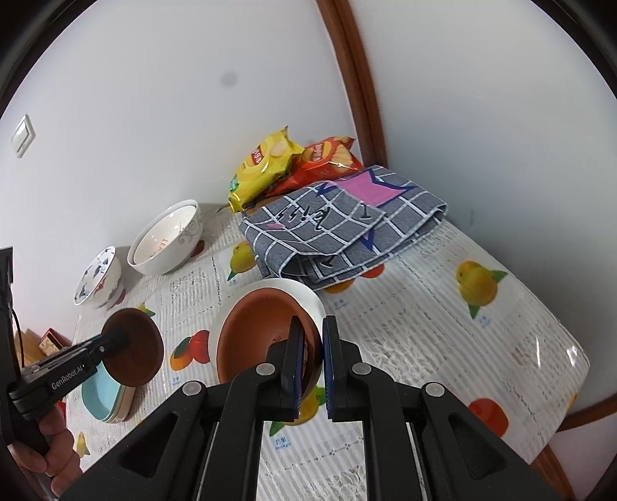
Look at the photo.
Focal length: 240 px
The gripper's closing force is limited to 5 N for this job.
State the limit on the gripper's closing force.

5 N

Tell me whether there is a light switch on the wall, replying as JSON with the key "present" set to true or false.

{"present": true}

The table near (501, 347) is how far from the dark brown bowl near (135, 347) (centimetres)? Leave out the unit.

36.9

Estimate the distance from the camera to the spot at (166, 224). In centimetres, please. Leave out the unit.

48.4

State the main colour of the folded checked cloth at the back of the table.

The folded checked cloth is mainly grey.

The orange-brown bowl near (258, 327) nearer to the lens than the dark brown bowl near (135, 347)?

Yes.

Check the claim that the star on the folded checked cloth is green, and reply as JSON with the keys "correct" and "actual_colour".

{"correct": false, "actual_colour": "pink"}

